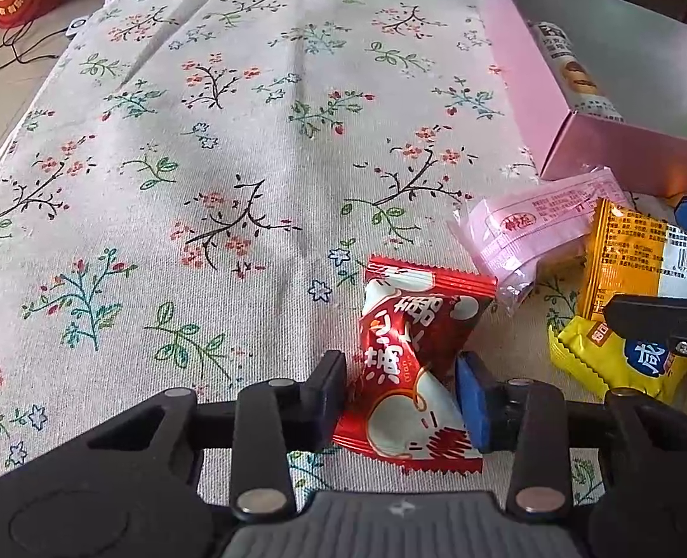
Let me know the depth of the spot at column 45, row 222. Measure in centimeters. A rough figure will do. Roughly 20 centimeters.
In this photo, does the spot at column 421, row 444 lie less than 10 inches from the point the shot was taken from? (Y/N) Y
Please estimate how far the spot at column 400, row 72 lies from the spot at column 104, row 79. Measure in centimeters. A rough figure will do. 19 centimeters or so.
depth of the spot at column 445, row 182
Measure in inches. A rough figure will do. The depth is 9 inches.
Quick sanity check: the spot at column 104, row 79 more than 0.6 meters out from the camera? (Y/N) N
